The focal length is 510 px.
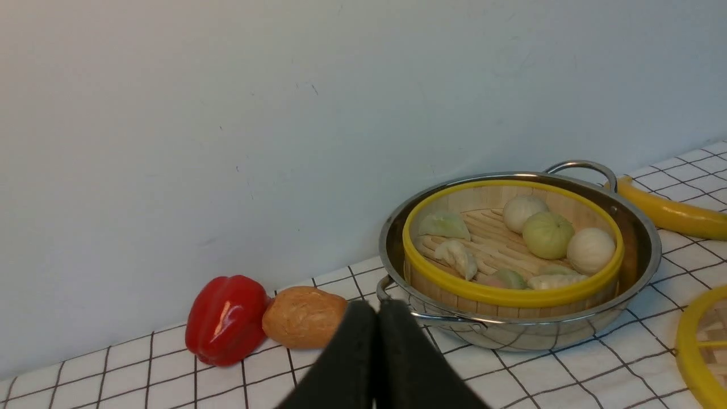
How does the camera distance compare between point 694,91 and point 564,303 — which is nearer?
point 564,303

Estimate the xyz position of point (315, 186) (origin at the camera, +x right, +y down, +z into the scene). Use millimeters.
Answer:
(-58, -29, 592)

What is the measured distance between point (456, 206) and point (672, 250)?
24.6 cm

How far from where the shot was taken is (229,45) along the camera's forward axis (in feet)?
1.611

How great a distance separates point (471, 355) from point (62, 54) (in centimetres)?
45.8

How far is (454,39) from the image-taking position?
0.575 m

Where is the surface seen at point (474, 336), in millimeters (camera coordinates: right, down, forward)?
(101, 117, 479)

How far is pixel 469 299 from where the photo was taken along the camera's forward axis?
0.469 m

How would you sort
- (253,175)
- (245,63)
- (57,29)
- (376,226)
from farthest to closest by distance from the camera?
(376,226)
(253,175)
(245,63)
(57,29)

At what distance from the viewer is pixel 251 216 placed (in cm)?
58.1

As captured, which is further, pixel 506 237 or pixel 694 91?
pixel 694 91

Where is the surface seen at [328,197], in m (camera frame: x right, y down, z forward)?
(-0.044, -0.016, 0.605)

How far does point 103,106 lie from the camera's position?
0.475 m

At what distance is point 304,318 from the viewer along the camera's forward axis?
0.505 metres

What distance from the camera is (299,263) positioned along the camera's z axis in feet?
2.073

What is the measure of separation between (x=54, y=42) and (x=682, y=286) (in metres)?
0.639

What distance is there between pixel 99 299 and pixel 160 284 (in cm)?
6.3

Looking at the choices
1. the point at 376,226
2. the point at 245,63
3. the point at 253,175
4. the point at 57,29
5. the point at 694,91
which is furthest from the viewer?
the point at 694,91

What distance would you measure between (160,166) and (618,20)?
1.877ft

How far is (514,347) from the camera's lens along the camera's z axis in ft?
1.554

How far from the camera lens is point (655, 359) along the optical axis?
0.460 metres

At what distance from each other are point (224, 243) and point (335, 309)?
0.534 feet

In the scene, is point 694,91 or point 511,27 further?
point 694,91
